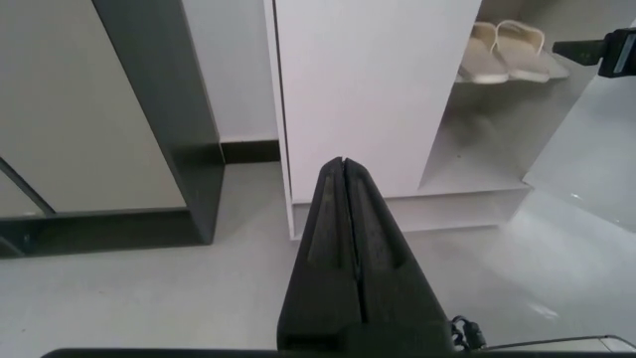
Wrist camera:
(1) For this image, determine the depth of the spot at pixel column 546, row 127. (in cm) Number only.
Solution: 58.1
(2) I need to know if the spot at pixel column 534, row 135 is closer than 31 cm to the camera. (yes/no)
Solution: no
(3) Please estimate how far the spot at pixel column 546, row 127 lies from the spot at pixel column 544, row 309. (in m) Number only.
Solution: 0.356
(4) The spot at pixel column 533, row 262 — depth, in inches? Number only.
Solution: 27.4
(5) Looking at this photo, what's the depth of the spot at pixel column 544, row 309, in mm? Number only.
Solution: 635
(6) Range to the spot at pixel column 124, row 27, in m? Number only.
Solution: 0.394
